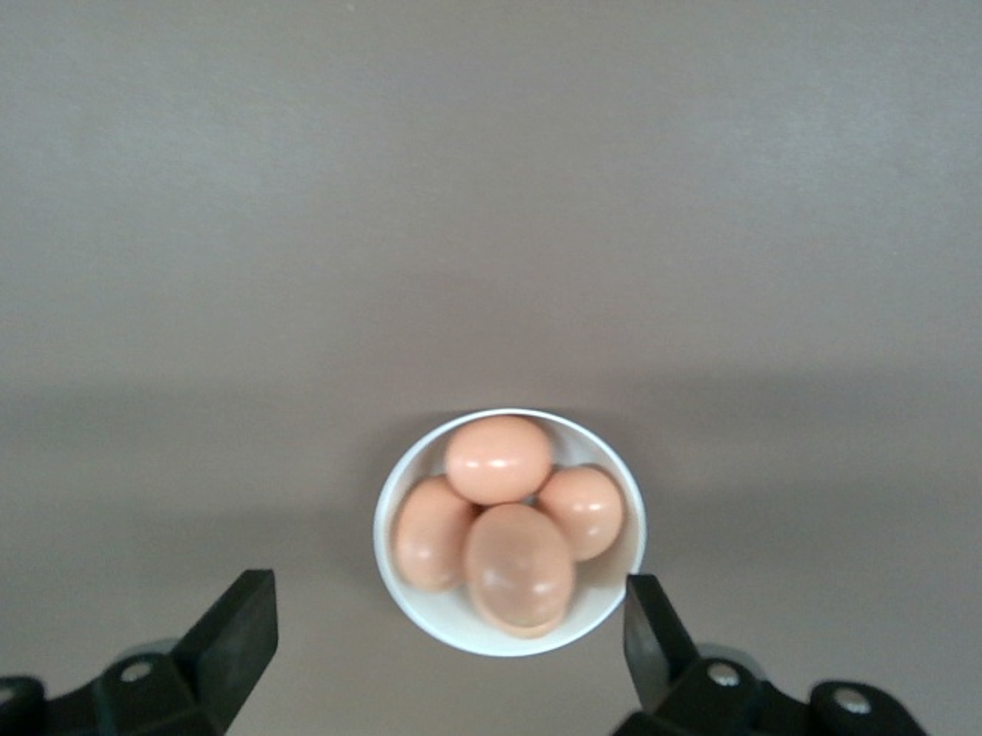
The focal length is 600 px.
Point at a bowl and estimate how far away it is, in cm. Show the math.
Position in the image: (448, 617)
Endpoints: (373, 532), (645, 532)
Apparent size = 645 - 373 = 272 px
True size: about 12.4 cm
Depth = focal length * true size / apparent size = 600 * 12.4 / 272 = 27.4 cm
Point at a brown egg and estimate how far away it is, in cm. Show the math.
Position in the image: (580, 497)
Endpoints: (558, 471), (611, 544)
Apparent size = sqrt((611 - 558)^2 + (544 - 471)^2) = 90 px
True size: about 4.0 cm
Depth = focal length * true size / apparent size = 600 * 4.0 / 90 = 26.7 cm
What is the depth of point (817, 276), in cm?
28.9
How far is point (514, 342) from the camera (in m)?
0.29
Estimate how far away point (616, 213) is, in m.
0.28
